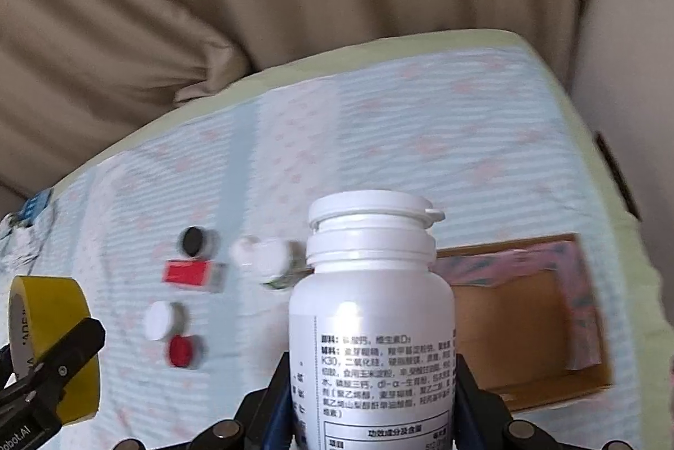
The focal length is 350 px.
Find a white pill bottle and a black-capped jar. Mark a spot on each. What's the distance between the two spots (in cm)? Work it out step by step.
White pill bottle: pixel (370, 380), depth ≈ 8.0 cm
Black-capped jar: pixel (195, 240), depth ≈ 51.6 cm
Offset across the image ≈ 29.5 cm
Depth offset = 51.6 - 8.0 = 43.6 cm
Total distance = √(offset across the image² + depth offset²) = √(29.5² + 43.6²) = 52.6 cm
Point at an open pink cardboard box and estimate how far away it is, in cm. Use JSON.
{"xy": [528, 335], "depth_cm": 38.6}
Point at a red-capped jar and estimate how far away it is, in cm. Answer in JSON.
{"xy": [183, 352], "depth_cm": 45.9}
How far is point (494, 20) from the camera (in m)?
0.651
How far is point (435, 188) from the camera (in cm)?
48.4
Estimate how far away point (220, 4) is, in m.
0.564
